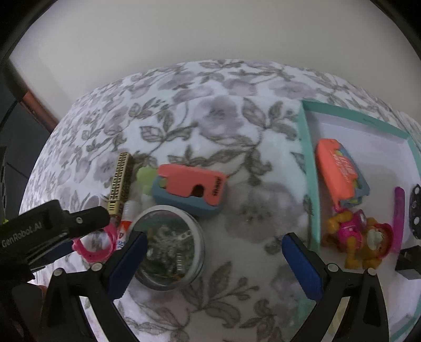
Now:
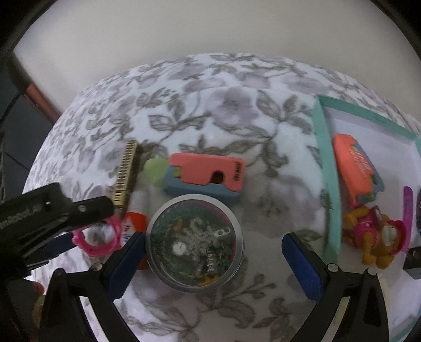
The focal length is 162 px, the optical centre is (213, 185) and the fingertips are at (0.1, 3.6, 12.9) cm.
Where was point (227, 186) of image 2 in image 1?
[206, 200]
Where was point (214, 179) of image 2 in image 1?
[195, 192]
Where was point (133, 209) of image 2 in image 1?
[126, 218]
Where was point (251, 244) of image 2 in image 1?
[234, 249]
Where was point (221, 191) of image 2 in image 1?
[200, 204]
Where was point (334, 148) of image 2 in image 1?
[317, 154]
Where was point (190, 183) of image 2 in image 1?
[174, 194]
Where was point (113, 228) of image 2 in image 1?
[109, 236]
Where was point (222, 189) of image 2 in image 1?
[202, 202]
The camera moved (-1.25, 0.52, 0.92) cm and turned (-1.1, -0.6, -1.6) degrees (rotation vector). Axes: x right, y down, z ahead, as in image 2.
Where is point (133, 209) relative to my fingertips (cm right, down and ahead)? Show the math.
Match in image 1: (126, 218)
Lens distortion: too large to triangulate
Depth by eye ≈ 13.6 cm
Right of the camera ≈ -7.5 cm
Down from the camera ≈ 2.3 cm
Offset = (right, down, depth) - fingertips = (-7.5, 2.3, 13.6) - (0.1, 3.6, 12.9) = (-7.6, -1.3, 0.7) cm
Between the fingers? no
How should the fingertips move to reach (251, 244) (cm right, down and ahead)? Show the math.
Match in image 1: (234, 249)
Lens distortion: small
With the camera's turn undone = (234, 249) rotated by (1.1, 0.6, 1.6) degrees = (234, 246)
Parallax in x = 234 - 251 = -17 px
Pixels from centre = 234 - 213 = 21 px
Depth = (focal length × move right - pixels from centre × move ahead) / parallax = (162 × (-1.25) - 21 × 0.92) / (-17) = (-202.5 - 19.32) / (-17) = -221.82 / (-17) = 13.0 cm
Right of the camera ≈ 3.2 cm
Down from the camera ≈ 5.1 cm
Offset = (right, down, depth) - fingertips = (3.2, 5.1, 13.0) - (0.1, 3.6, 12.9) = (3.1, 1.5, 0.1) cm
Between the fingers? maybe
